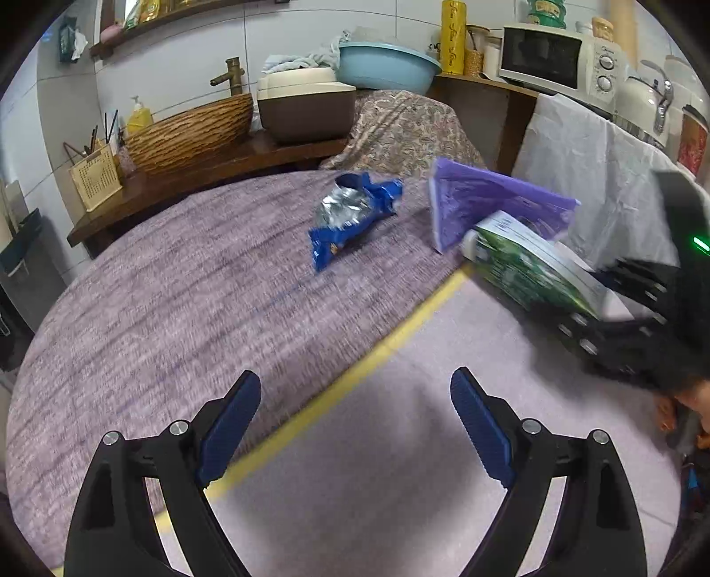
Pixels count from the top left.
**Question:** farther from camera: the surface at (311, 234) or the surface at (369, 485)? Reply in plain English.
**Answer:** Of the surface at (311, 234) and the surface at (369, 485), the more remote from the camera is the surface at (311, 234).

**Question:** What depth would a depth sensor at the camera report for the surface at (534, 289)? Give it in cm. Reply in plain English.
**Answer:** The surface at (534, 289) appears at a camera distance of 17.2 centimeters.

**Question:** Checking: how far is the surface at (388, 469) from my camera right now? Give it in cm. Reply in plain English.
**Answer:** The camera is separated from the surface at (388, 469) by 12.6 centimeters.

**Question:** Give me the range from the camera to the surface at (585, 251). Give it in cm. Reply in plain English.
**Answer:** The scene depth at the surface at (585, 251) is 48.7 centimeters.

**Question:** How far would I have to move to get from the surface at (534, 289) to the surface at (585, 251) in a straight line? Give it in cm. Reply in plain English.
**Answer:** The real-world distance between the surface at (534, 289) and the surface at (585, 251) is approximately 54.6 centimeters.

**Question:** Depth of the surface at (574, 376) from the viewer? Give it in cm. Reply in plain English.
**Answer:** The surface at (574, 376) appears at a camera distance of 15.6 centimeters.

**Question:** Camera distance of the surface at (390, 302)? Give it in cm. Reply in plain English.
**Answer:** Looking through the camera, the surface at (390, 302) is about 20.9 centimeters away.

